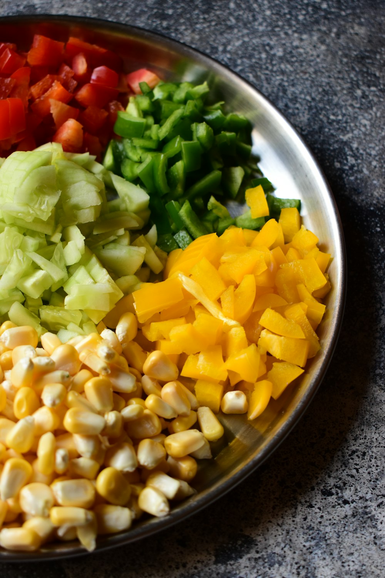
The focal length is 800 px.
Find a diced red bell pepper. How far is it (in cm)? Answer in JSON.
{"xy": [92, 54], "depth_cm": 25.7}
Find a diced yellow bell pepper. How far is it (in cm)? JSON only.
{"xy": [305, 327], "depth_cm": 21.9}
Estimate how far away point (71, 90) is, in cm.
25.2
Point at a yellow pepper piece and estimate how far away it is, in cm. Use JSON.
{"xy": [156, 298], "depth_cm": 21.8}
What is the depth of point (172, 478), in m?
0.198
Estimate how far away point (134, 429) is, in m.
0.201
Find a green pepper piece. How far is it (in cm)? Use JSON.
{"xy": [176, 179], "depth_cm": 24.3}
